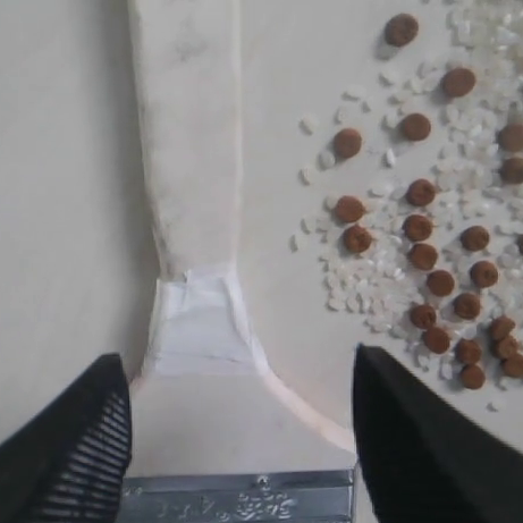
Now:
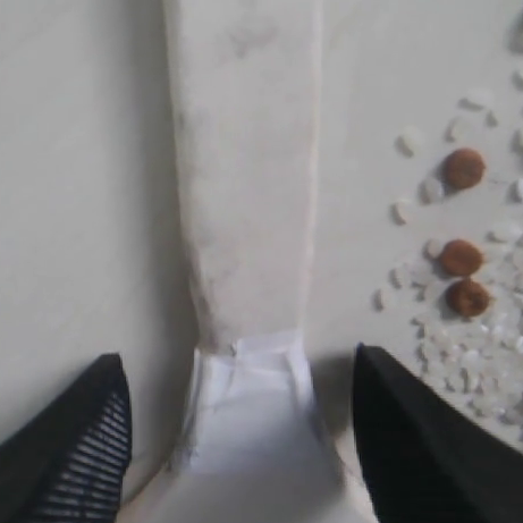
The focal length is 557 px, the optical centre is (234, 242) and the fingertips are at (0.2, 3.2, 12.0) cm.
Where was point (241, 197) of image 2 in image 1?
[187, 162]
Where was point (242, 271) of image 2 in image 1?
[189, 217]
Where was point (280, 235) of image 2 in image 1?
[216, 189]
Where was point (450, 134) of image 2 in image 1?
[337, 118]
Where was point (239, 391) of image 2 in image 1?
[190, 307]
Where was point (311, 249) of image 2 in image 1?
[239, 199]
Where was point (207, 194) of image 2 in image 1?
[162, 160]
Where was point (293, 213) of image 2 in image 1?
[224, 173]
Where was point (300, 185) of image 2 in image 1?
[228, 153]
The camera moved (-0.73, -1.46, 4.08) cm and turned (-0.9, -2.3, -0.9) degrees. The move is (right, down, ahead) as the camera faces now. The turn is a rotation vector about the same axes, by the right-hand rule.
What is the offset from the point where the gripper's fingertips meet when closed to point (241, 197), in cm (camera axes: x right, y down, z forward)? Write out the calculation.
Same point in image 1: (187, 162)
Lens distortion: small
With the camera's turn undone = (187, 162) rotated by (0.9, 2.3, 0.9) degrees = (211, 153)
Disparity in y = 153 - 197 = -44 px
Pixels from centre = 153 - 242 = -89 px
Depth = (focal length * move down - pixels from centre * move ahead) / disparity = (557 * (-1.46) - (-89) * 4.08) / (-44) = (-813.22 - (-363.12)) / (-44) = -450.1 / (-44) = 10.2 cm
Right of the camera = (x - centre x) * depth / focal length = (241 - 234) * 10.2 / 557 = 0.1 cm
Down from the camera = (y - centre y) * depth / focal length = (197 - 242) * 10.2 / 557 = -0.8 cm
Offset = (right, down, depth) - fingertips = (0.1, -0.8, 10.2) - (0.2, 3.2, 12.0) = (-0.1, -4.0, -1.8) cm
Between the fingers? no
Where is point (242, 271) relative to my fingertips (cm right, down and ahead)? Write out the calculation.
Same point in image 1: (189, 217)
Lens distortion: small
With the camera's turn undone = (189, 217) rotated by (0.9, 2.3, 0.9) degrees = (212, 208)
Disparity in y = 208 - 271 = -63 px
Pixels from centre = 208 - 242 = -34 px
Depth = (focal length * move down - pixels from centre * move ahead) / disparity = (557 * (-1.46) - (-34) * 4.08) / (-63) = (-813.22 - (-138.72)) / (-63) = -674.5 / (-63) = 10.7 cm
Right of the camera = (x - centre x) * depth / focal length = (242 - 234) * 10.7 / 557 = 0.2 cm
Down from the camera = (y - centre y) * depth / focal length = (271 - 242) * 10.7 / 557 = 0.6 cm
Offset = (right, down, depth) - fingertips = (0.2, 0.6, 10.7) - (0.2, 3.2, 12.0) = (0.0, -2.6, -1.3) cm
Between the fingers? no
